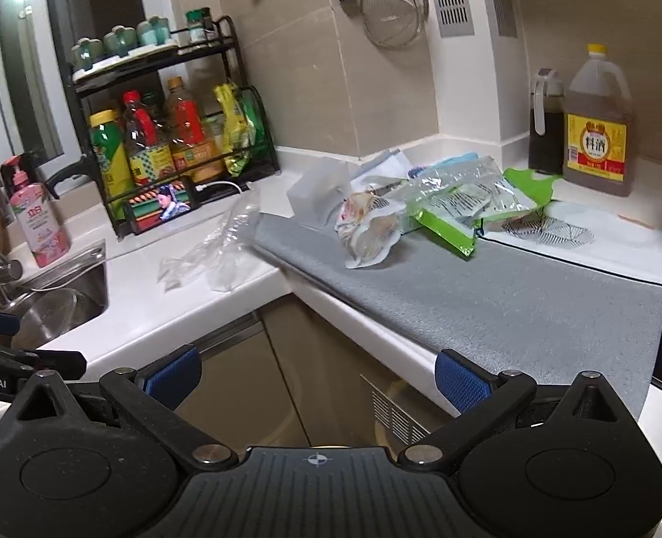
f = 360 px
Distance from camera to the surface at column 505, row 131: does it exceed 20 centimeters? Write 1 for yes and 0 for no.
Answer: 1
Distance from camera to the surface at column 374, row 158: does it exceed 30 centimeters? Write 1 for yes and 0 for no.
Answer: 1
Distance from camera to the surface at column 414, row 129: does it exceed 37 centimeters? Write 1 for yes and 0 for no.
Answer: 1
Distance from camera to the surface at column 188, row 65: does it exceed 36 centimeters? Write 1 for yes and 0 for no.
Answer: 1
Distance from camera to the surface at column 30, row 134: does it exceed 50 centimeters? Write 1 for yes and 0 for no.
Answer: 1
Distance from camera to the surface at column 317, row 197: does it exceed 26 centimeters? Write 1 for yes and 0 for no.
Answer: 1
